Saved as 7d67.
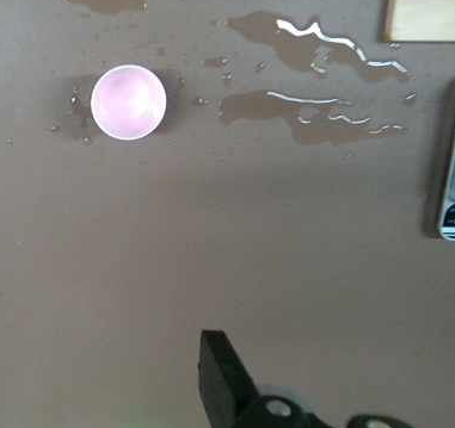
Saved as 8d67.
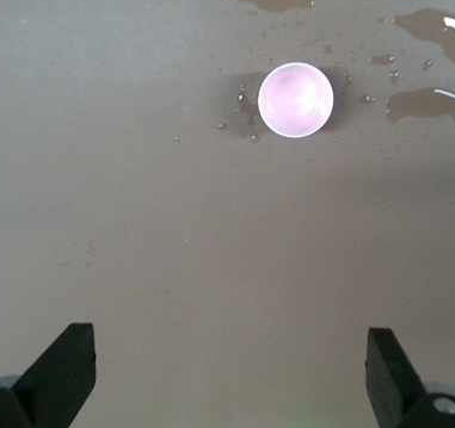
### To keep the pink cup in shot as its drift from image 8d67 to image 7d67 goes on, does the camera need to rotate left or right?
left

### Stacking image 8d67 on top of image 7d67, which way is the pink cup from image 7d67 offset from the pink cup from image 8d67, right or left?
left

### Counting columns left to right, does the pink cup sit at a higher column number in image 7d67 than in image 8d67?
no

